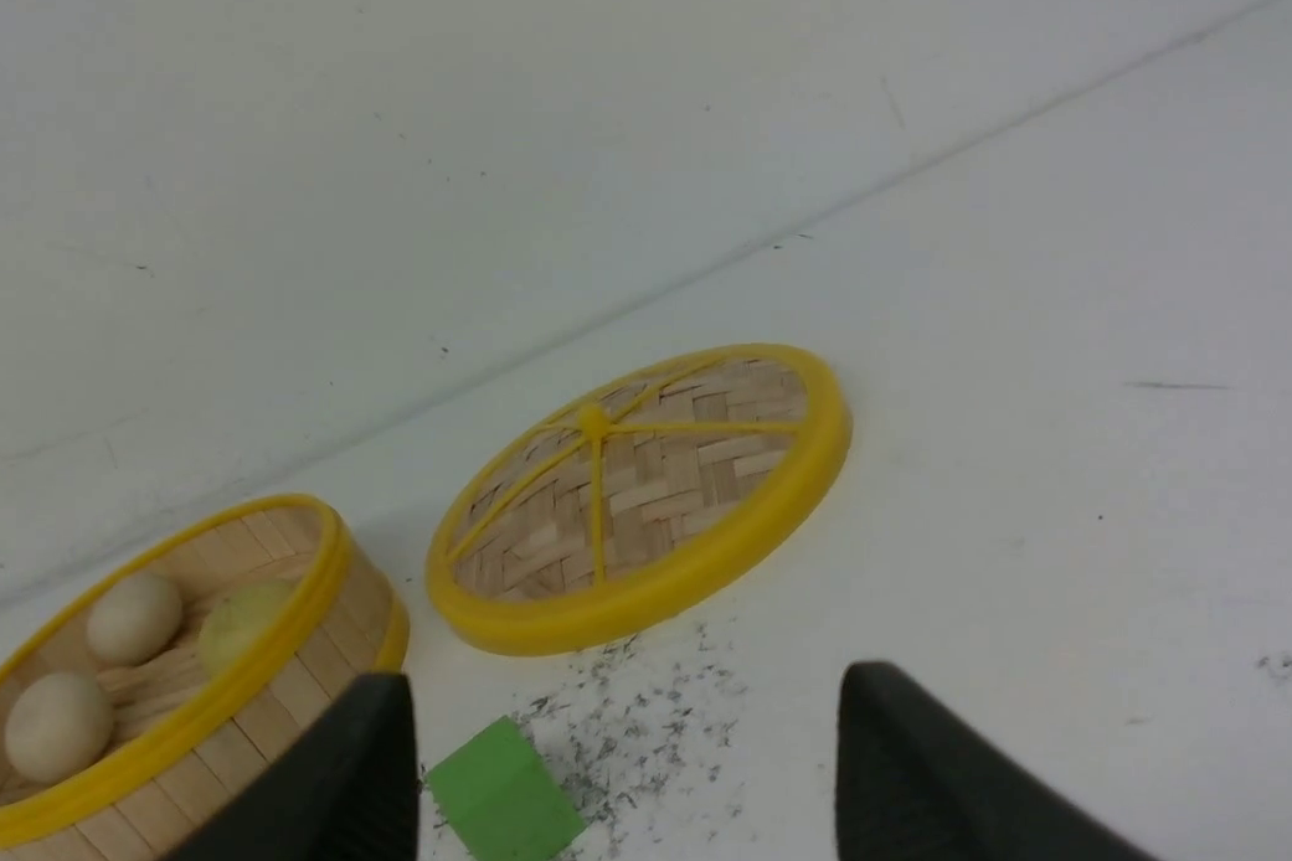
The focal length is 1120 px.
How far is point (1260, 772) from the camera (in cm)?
28.1
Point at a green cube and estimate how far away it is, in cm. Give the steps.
Pixel: (510, 813)
Opposite edges: (460, 837), (548, 772)
Size in the image = sqrt((548 - 460)^2 + (837 - 772)^2) = 109 px
Real size: about 3.5 cm
Depth = focal length * real size / size in the image = 1120 * 3.5 / 109 = 36.0 cm
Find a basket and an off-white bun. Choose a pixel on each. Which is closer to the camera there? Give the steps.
Basket: pixel (704, 447), depth: about 50.7 cm
Off-white bun: pixel (135, 617), depth: about 59.5 cm
Depths: 50.7 < 59.5
Closer: basket
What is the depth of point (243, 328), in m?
0.818
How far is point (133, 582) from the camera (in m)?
0.610
